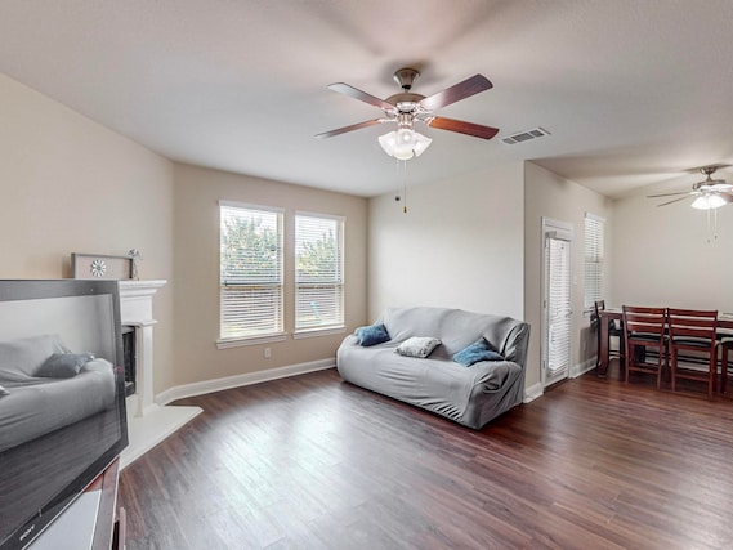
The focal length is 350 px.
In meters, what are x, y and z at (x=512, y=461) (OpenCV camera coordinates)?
(1.11, 1.42, 2.67)

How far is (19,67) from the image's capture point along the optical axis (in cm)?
215

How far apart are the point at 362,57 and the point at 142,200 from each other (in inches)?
106

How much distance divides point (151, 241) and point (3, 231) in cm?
141

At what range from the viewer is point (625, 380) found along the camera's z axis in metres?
4.63

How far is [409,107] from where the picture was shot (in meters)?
2.22

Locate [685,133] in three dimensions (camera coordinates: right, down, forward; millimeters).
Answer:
(2852, -1264, 3117)

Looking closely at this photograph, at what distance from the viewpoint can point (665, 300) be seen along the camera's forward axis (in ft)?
18.0

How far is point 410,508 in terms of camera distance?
215 centimetres

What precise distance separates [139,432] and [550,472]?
3326mm

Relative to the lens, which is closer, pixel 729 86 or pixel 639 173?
pixel 729 86

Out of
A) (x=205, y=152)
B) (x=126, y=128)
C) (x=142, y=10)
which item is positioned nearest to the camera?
(x=142, y=10)

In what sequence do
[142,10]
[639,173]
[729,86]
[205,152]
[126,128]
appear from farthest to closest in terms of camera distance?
[639,173]
[205,152]
[126,128]
[729,86]
[142,10]

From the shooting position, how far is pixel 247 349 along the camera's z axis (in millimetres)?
4536

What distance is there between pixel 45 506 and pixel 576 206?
223 inches

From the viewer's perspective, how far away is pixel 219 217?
4282 millimetres

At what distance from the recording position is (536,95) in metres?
2.47

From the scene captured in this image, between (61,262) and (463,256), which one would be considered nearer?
(61,262)

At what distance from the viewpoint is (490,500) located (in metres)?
2.21

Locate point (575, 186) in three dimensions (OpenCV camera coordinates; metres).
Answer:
(2.88, -1.22, 4.83)

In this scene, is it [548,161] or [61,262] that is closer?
[61,262]

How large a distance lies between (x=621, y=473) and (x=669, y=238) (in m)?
4.54

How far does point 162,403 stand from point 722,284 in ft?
24.5
